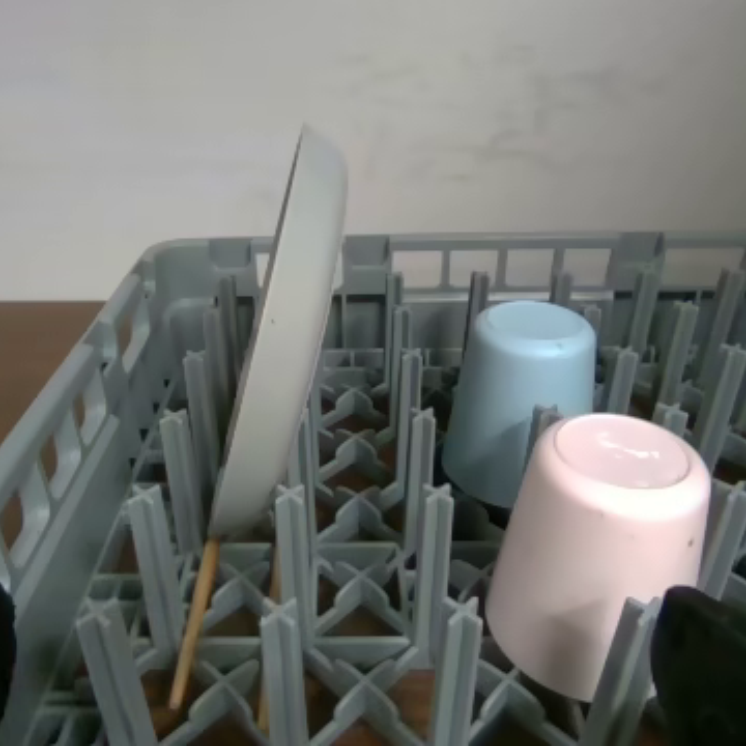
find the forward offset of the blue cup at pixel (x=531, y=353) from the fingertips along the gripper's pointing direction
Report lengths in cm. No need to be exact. 20
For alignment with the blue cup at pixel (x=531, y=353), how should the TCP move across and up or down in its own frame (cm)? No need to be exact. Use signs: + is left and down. (-9, 5)
